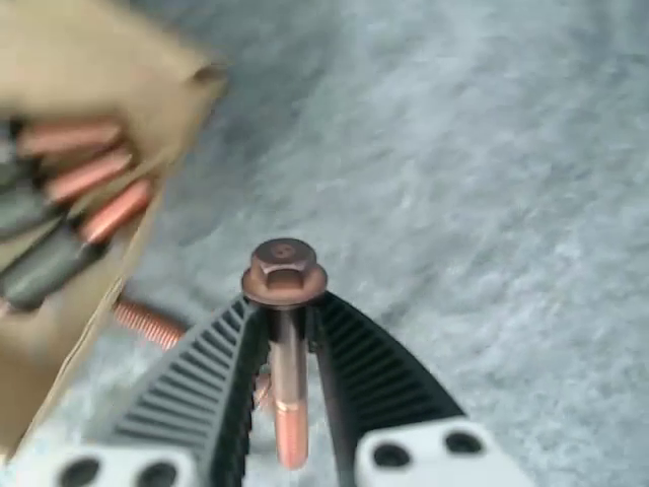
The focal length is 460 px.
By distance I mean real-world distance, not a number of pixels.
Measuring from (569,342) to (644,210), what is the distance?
0.06 m

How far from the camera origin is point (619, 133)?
148 mm

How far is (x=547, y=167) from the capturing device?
0.502 ft

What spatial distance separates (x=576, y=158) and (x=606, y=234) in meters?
0.03

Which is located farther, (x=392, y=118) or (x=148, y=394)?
(x=392, y=118)

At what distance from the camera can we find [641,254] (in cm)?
16.1

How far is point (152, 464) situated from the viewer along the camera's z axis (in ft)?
0.23

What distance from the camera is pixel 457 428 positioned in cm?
7.7

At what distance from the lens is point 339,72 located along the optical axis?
148mm

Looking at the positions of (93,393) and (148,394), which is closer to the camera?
(148,394)

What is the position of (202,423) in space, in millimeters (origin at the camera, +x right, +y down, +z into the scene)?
(-22, 31, 82)

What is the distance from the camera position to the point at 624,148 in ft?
0.49

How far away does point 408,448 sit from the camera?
0.07 m

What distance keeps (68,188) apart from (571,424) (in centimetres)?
21.8

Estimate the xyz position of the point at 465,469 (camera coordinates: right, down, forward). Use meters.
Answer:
(0.022, 0.034, 0.071)

